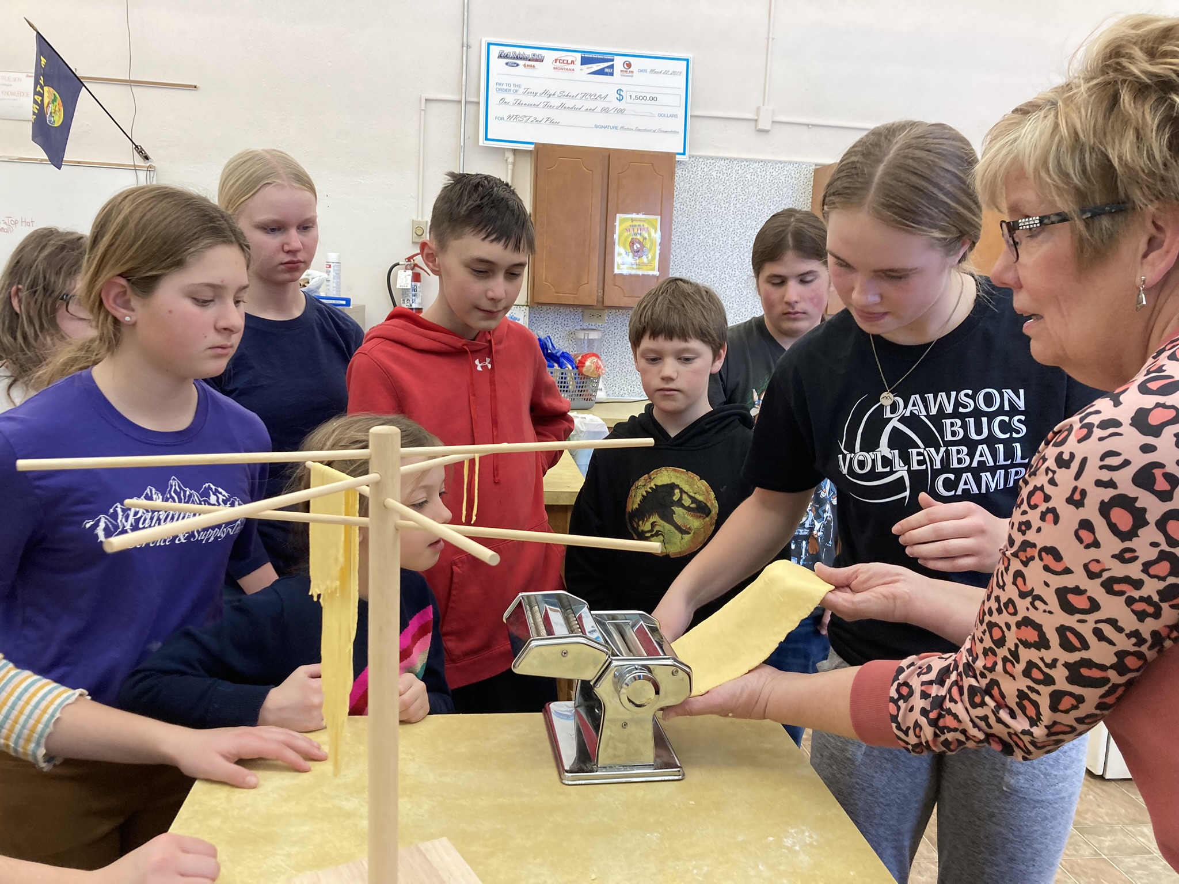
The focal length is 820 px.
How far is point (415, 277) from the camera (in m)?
4.25
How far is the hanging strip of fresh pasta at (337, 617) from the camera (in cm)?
65.3
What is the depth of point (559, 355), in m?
3.65
